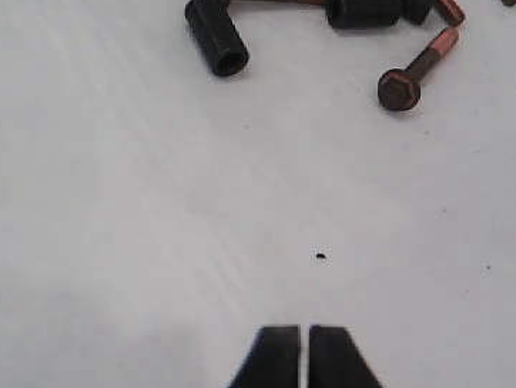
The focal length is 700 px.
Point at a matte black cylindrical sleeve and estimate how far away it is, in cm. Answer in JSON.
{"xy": [217, 36], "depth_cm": 30.5}
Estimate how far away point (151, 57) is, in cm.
31.4
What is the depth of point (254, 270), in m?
0.27
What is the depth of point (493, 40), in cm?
39.8
